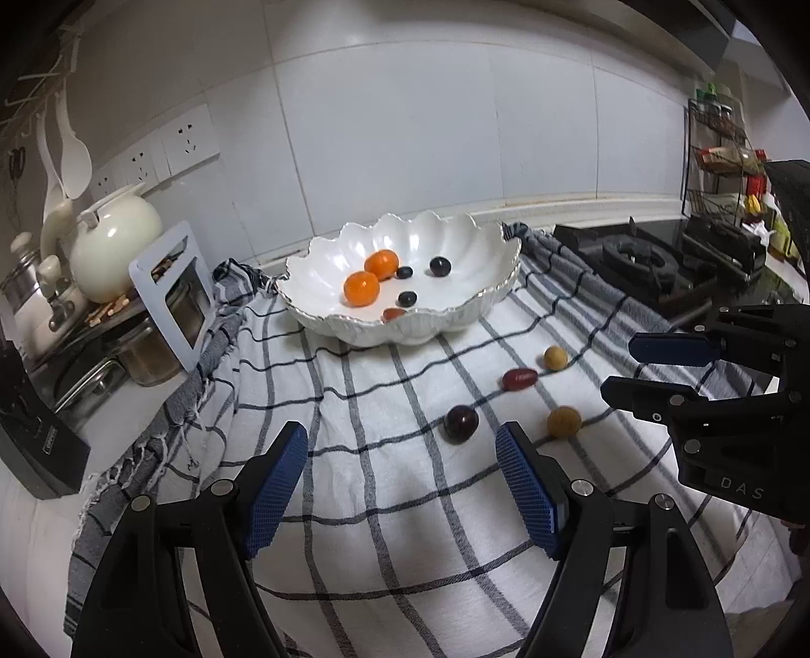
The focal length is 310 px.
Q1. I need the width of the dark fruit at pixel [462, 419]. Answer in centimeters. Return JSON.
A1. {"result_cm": 2.5}

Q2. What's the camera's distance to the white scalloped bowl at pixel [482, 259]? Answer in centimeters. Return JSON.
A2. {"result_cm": 39.2}

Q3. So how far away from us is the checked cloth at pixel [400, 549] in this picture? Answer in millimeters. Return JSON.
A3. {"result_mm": 168}

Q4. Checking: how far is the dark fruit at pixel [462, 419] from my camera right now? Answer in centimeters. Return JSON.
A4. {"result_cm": 21.8}

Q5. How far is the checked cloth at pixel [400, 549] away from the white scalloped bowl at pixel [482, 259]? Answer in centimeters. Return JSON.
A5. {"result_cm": 34.7}

